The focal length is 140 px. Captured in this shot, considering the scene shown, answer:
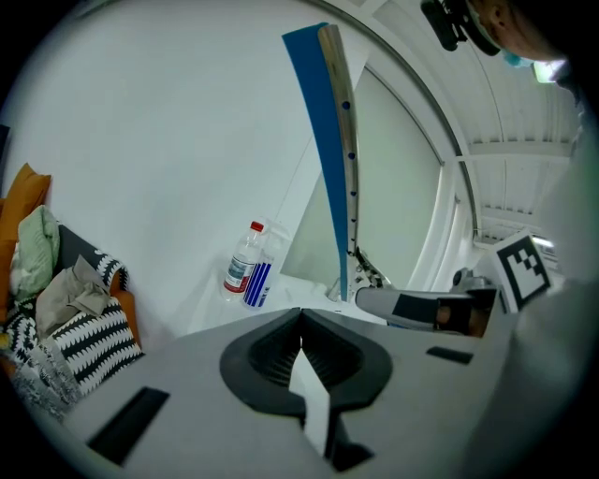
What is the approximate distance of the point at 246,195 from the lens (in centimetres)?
47.7

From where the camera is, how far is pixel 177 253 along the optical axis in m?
0.425

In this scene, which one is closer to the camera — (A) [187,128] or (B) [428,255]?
(A) [187,128]

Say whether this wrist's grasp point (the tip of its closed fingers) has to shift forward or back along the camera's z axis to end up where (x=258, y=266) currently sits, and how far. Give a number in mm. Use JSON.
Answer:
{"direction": "forward", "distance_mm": 241}

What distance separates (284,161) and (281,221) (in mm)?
232

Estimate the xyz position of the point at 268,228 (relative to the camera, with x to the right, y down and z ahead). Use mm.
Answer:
(-82, -27, 370)

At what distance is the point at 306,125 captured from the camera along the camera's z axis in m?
0.496

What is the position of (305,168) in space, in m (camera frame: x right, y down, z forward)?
(0.027, -0.280, 0.529)

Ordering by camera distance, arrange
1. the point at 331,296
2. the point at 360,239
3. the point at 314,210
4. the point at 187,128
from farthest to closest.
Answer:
the point at 360,239 > the point at 314,210 > the point at 331,296 > the point at 187,128

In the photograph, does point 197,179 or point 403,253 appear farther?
point 403,253

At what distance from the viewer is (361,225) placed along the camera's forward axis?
92.1 cm

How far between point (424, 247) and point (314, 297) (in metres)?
1.625

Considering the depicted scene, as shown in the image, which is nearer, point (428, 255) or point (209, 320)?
point (209, 320)

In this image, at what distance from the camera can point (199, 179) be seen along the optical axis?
410 millimetres

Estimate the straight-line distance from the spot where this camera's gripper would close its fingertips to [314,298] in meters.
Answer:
0.510

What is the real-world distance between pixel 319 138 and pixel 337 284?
62.6 cm

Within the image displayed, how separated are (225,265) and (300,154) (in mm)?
519

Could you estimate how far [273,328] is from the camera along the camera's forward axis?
72 mm

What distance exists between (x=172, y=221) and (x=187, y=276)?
0.701 ft

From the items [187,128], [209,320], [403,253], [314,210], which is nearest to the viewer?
[209,320]

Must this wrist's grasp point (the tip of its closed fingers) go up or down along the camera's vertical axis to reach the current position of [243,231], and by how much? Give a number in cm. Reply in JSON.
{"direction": "up", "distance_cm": 8.0}

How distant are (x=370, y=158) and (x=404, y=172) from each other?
46.3 cm

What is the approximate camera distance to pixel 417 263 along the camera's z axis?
4.488 ft

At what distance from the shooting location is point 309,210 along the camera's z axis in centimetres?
76.8

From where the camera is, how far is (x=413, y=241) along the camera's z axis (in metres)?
1.234

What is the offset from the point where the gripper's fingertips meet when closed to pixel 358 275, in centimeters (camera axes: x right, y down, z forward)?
(6.1, -1.1, 4.4)

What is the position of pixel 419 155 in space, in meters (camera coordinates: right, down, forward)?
(1.246, -0.860, 1.068)
